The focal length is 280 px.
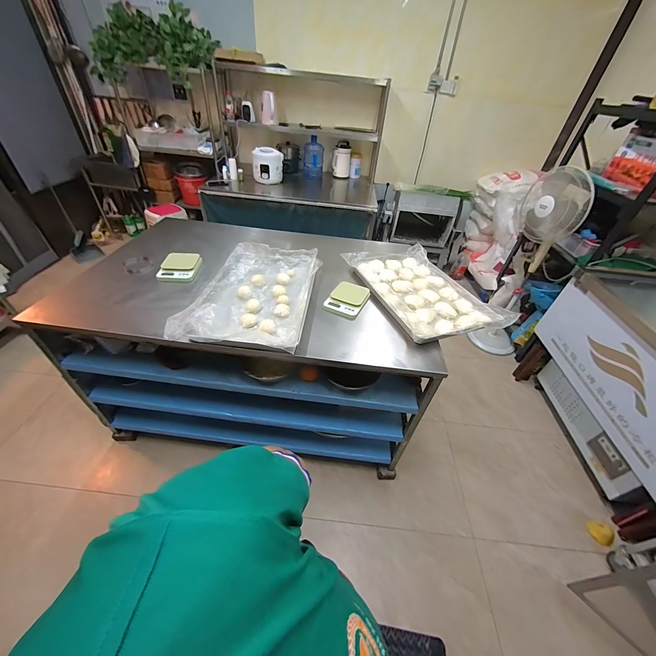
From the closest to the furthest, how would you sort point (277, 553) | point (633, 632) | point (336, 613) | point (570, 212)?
1. point (277, 553)
2. point (336, 613)
3. point (633, 632)
4. point (570, 212)

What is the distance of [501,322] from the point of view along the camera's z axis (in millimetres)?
1099

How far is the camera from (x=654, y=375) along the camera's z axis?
4.156 feet

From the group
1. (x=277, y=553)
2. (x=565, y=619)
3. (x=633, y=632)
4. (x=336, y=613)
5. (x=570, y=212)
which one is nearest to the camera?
(x=277, y=553)

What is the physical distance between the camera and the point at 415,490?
1.607m

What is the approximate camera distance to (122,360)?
4.255 feet

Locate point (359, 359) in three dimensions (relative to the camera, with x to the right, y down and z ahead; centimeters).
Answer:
(11.0, 11.2, 98.4)

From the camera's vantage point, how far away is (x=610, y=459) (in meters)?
1.481

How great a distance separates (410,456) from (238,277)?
1.422m

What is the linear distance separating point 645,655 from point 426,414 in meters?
1.148

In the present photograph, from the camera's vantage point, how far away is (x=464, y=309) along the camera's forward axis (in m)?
1.205

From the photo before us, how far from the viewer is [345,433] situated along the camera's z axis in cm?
137.0

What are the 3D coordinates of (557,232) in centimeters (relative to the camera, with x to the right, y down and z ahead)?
(151.3, -63.2, 185.0)

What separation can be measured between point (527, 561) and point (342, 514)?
889mm

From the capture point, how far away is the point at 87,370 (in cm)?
129.2

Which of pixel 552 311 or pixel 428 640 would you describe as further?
pixel 552 311

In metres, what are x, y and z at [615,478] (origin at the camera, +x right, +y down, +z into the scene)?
(1.489, 0.779, 1.451)

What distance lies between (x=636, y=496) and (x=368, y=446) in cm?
125.3

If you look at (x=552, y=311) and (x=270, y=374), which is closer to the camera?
(x=270, y=374)

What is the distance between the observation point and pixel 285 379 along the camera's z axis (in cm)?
113.1

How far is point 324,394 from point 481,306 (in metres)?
0.770

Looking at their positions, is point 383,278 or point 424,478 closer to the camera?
point 383,278

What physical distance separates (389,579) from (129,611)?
1.531 m
